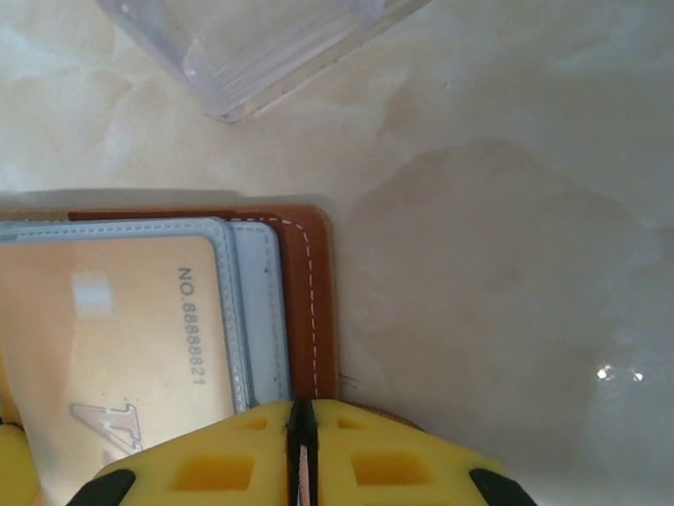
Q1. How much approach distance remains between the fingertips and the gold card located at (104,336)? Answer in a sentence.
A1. Depth-wise, along the approach, the gold card located at (104,336) lies in front of the fingers by 0.4 in.

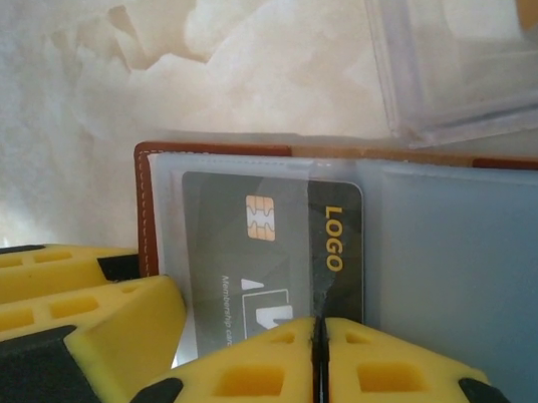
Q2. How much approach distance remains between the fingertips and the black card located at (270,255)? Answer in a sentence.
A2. Depth-wise, along the approach, the black card located at (270,255) lies in front of the fingers by 0.6 in.

